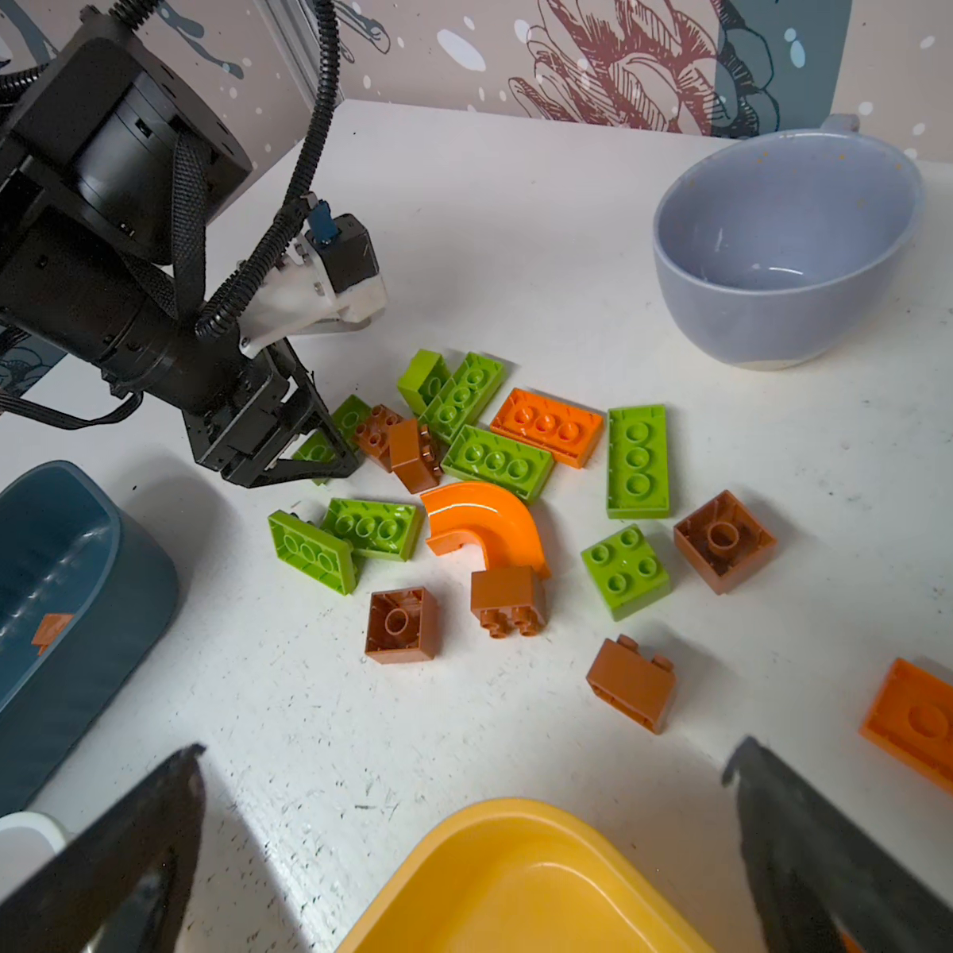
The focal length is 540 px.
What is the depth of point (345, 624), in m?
0.316
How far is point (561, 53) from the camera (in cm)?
49.1
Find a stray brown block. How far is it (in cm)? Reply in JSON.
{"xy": [630, 683], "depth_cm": 22.2}
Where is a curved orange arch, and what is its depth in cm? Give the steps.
Position in the image: (476, 514)
Edges: (482, 551), (494, 485)
Apparent span = sqrt((494 - 482)^2 + (551 - 485)^2) = 67 px
Physical span: about 3.7 cm
Depth = focal length * physical span / apparent span = 540 * 3.7 / 67 = 29.8 cm
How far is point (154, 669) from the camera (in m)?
0.343
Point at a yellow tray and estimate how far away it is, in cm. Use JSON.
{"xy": [513, 881], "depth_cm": 22.2}
